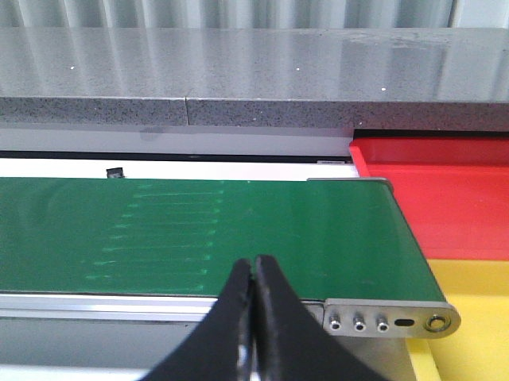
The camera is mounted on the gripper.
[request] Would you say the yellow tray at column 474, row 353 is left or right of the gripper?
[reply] The yellow tray at column 474, row 353? right.
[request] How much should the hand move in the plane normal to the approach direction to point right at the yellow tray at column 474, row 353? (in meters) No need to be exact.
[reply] It's 0.16 meters to the right and 0.14 meters down in the gripper's frame.
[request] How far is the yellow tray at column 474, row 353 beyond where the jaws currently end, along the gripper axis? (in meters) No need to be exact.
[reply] 0.12 meters ahead.
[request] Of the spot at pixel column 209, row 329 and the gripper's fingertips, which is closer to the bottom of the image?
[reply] The spot at pixel column 209, row 329 is closer to the bottom edge than the gripper's fingertips.
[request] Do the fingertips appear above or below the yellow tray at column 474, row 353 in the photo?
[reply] In the photo, the fingertips are above the yellow tray at column 474, row 353.
